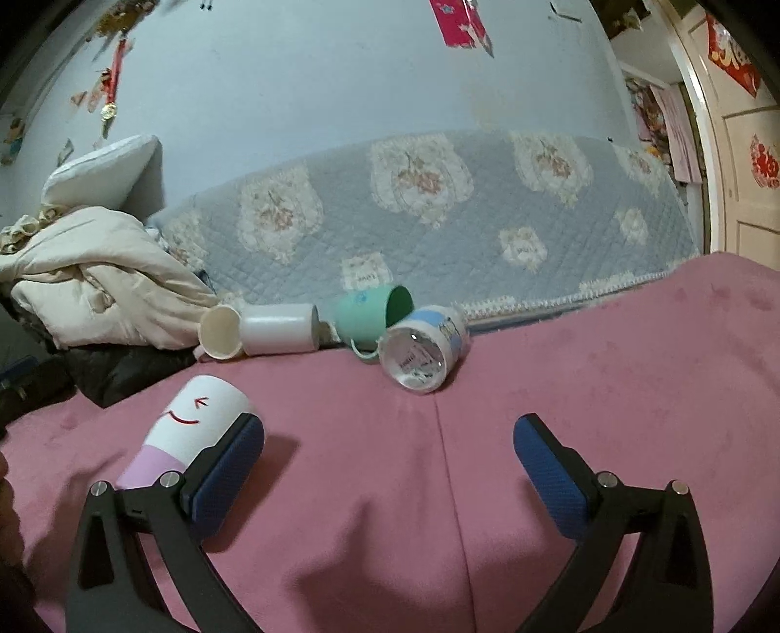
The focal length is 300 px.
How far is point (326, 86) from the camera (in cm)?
53.2
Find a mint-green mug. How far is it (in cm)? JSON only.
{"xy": [371, 309], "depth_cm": 38.2}
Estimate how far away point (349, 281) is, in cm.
53.3
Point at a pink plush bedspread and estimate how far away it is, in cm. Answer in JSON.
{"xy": [610, 370], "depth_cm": 23.7}
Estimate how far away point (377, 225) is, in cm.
53.1
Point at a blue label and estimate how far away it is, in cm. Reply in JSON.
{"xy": [428, 316], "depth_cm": 33.7}
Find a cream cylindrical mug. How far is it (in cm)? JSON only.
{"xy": [220, 334], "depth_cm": 41.8}
